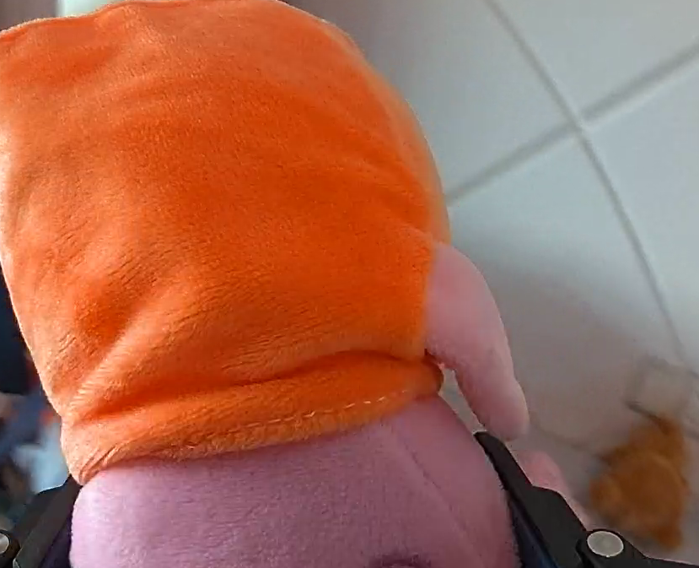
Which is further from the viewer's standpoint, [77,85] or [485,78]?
[485,78]

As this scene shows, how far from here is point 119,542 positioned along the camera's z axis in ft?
0.227

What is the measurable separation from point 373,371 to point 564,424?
28.80 inches

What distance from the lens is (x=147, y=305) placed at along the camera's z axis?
7.9 centimetres

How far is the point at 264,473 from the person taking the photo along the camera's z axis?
7.6 cm

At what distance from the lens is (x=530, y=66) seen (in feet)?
1.901

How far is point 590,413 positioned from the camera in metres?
0.688

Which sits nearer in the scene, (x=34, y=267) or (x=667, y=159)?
(x=34, y=267)

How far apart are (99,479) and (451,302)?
2.79 inches

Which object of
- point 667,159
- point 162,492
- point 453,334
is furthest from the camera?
point 667,159

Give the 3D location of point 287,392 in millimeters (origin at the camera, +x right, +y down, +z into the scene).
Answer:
(-9, 17, 79)

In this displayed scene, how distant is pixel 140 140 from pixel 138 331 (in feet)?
0.115

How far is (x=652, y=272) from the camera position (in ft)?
1.929

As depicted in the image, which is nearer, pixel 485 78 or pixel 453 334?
pixel 453 334

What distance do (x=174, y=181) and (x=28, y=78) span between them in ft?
0.169

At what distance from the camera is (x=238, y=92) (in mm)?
91

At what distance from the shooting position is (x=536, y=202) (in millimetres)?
639

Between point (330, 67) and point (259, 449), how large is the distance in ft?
0.251

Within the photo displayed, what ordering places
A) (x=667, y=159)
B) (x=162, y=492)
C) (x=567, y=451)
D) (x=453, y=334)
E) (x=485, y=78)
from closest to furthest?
(x=162, y=492) → (x=453, y=334) → (x=667, y=159) → (x=485, y=78) → (x=567, y=451)

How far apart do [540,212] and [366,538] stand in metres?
0.631

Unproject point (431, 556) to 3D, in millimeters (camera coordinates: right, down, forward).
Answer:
(14, 45, 77)

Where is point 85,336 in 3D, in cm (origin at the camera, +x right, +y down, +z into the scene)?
(-4.5, 0.9, 8.1)

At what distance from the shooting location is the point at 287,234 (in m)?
0.085
